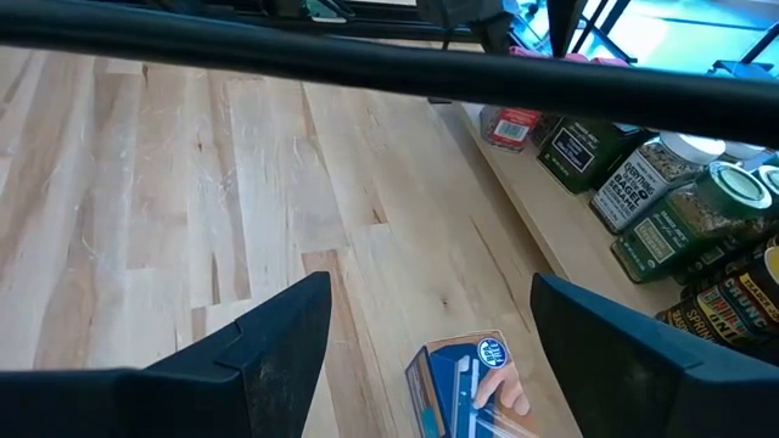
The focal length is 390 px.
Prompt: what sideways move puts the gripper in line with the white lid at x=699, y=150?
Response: 22 centimetres to the right

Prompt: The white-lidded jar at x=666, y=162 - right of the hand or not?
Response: yep

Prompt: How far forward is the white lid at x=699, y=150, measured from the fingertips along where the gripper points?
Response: 20 centimetres

